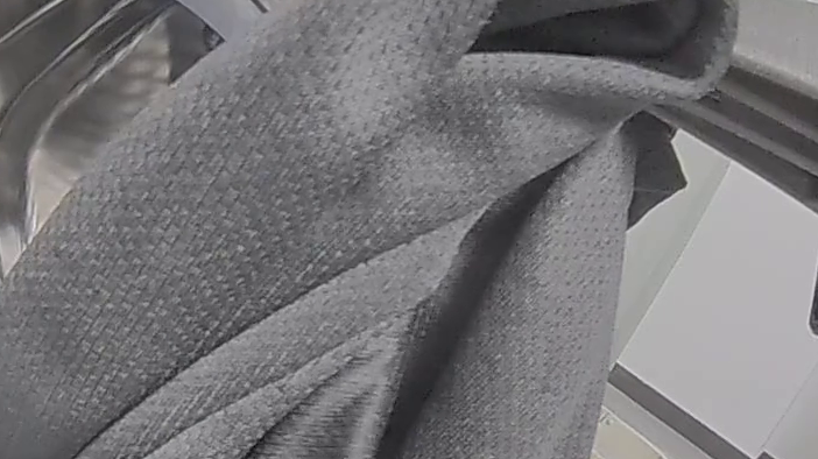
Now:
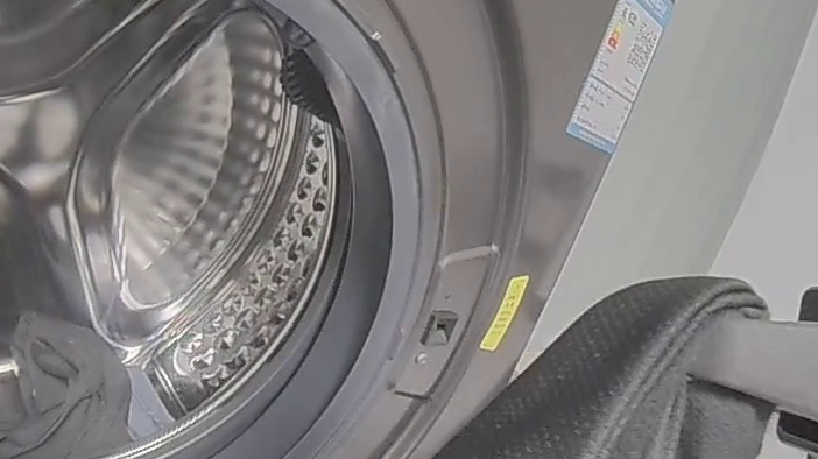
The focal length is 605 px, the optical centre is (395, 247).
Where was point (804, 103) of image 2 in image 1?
hidden
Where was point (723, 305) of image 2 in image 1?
moved
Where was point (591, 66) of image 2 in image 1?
hidden
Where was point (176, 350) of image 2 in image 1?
hidden
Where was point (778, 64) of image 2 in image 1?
hidden
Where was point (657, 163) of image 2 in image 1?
hidden
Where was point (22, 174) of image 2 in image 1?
out of view
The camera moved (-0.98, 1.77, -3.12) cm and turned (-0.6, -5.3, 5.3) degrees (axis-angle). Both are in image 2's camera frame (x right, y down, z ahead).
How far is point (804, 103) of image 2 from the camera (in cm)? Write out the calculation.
In image 1: hidden, so can't triangulate
Depth by eye ~ 212.9 cm
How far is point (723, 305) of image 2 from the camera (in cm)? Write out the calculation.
In image 1: it moved, so can't triangulate
Depth by eye ~ 10.7 cm
